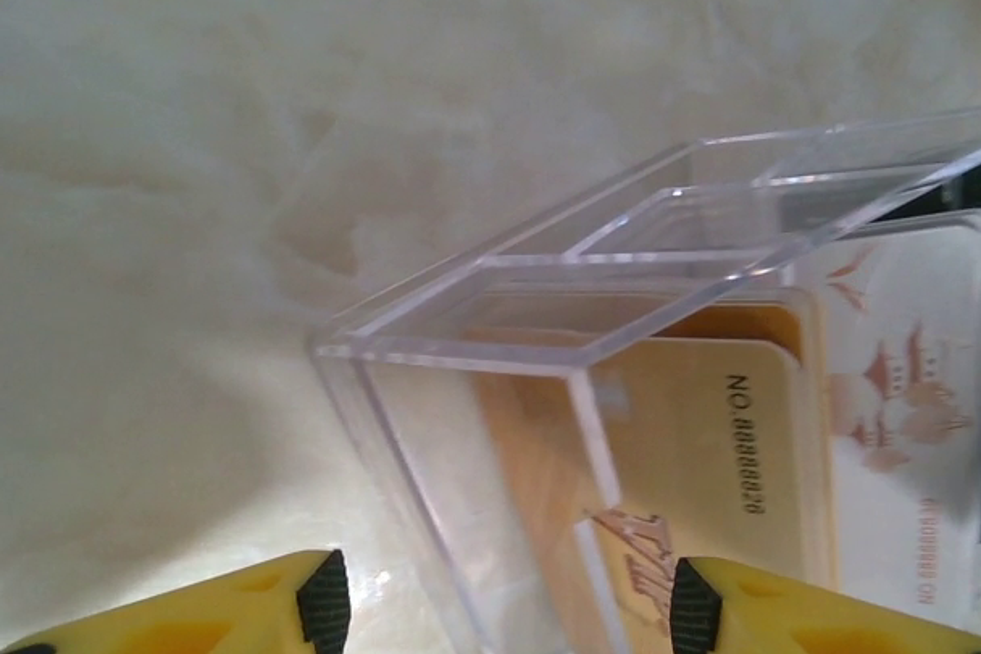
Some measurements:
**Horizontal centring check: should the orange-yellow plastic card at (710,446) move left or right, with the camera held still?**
left

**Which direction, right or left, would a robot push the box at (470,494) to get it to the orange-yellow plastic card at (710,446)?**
right

